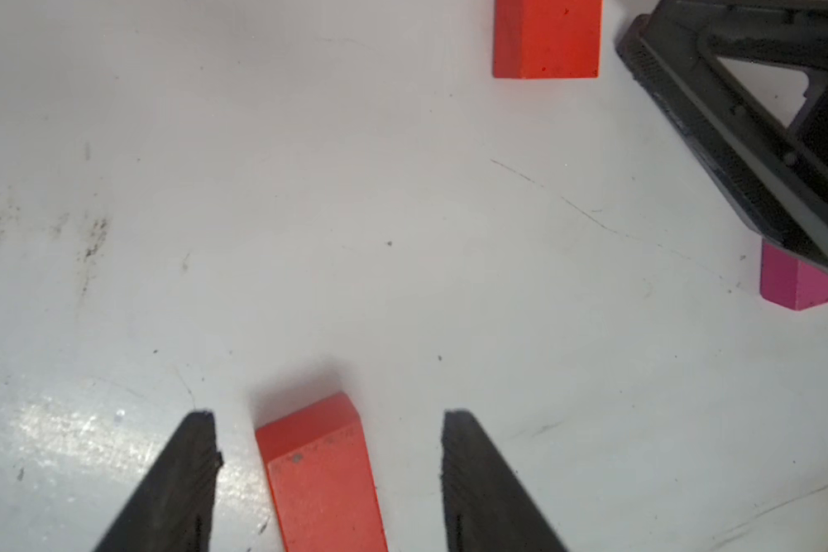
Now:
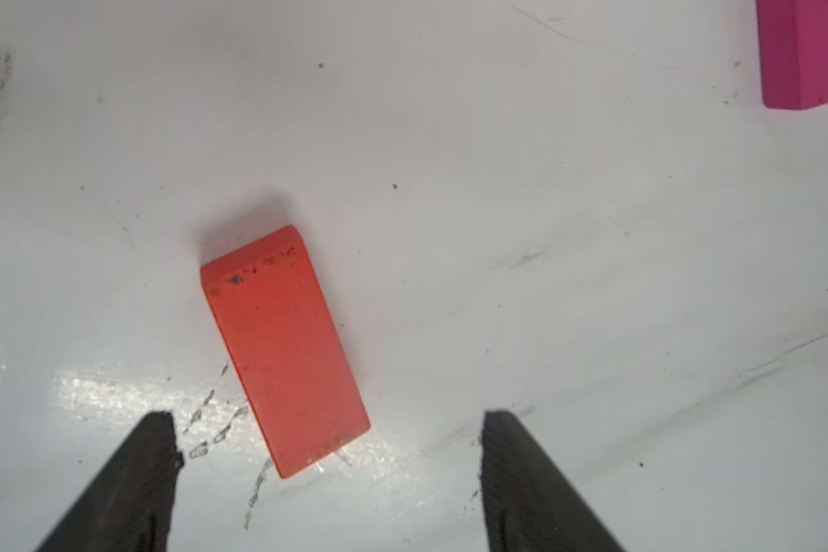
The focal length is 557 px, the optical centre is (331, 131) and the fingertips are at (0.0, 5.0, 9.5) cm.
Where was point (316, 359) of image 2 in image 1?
[357, 533]
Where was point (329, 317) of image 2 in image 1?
[372, 486]
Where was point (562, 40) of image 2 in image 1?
[601, 232]
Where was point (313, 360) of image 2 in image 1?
[355, 533]
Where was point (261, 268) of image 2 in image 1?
[320, 446]
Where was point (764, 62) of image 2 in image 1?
[765, 259]
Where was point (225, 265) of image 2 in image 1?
[282, 434]
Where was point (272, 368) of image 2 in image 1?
[316, 540]
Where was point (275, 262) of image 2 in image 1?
[333, 441]
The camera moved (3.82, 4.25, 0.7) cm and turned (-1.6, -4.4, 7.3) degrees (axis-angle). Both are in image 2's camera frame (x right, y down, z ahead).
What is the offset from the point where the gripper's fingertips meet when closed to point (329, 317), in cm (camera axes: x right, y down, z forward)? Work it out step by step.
Match in image 1: (372, 486)
Lens distortion: small
Corrected for the turn = (372, 486) rotated by (1.6, 4.4, -7.3) degrees = (458, 458)
Shift in y = 458 - 317 = 141 px
Pixels from centre = 458 - 131 = 327 px
Depth = (focal length * move down - pixels from centre * move ahead) / shift = (557 * 4.25 - 327 * 0.7) / 141 = (2367.25 - 228.9) / 141 = 2138.35 / 141 = 15.2 cm
Right of the camera ~ 0.0 cm
Down from the camera ~ 4.7 cm
Offset = (right, down, depth) - fingertips = (0.0, 4.7, 15.2) - (0.0, 5.0, 9.5) = (0.0, -0.3, 5.7) cm
Would closing now pinch that exact spot? no
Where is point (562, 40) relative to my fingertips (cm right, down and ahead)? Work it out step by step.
Match in image 1: (601, 232)
Lens distortion: small, but non-square pixels can throw off triangulation
Estimated depth ~ 18.5 cm
Right of the camera ~ 7.7 cm
Down from the camera ~ -2.8 cm
Offset = (right, down, depth) - fingertips = (7.7, -2.8, 18.5) - (0.0, 5.0, 9.5) = (7.7, -7.8, 9.0) cm
Would closing now pinch that exact spot? no
